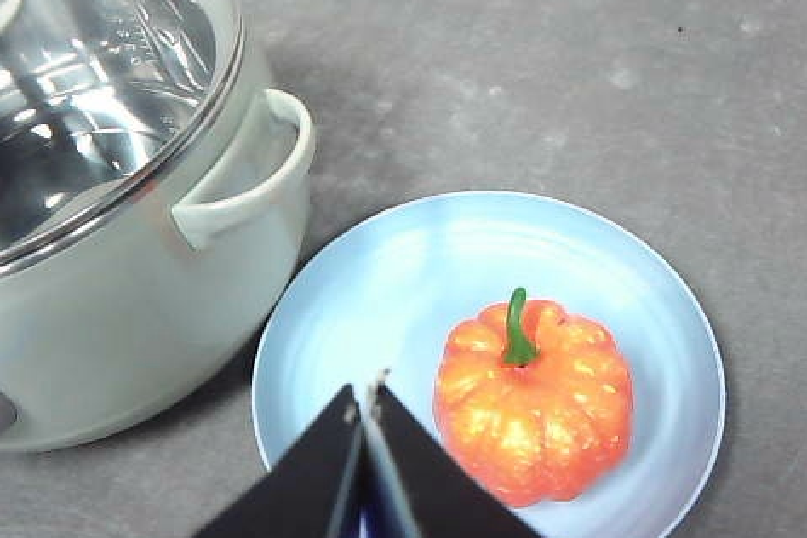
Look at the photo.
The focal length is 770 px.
Q1. width of the pumpkin at (535,404) (cm)? Tell me briefly.
A1. I'd estimate 7.3 cm.

Q2. Which is at less depth: the steamer at (113,274) or the plate at (366,274)? Tell me briefly.
A2. Should be the steamer.

Q3. What's the camera depth reading for the pumpkin at (535,404) (cm)? Tell me briefly.
A3. Close to 28.4 cm.

